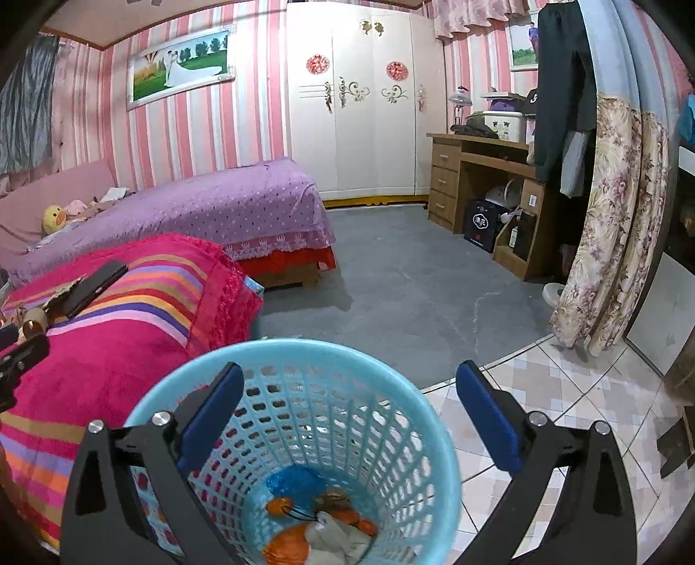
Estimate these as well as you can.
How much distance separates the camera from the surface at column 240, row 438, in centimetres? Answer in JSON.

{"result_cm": 25.1}

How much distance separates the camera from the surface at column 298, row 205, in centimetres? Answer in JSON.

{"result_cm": 100.1}

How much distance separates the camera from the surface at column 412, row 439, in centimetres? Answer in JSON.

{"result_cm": 18.0}

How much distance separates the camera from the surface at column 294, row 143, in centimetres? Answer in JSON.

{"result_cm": 206.7}

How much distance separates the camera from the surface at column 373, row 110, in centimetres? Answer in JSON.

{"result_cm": 207.2}

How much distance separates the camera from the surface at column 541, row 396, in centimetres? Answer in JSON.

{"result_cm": 65.4}

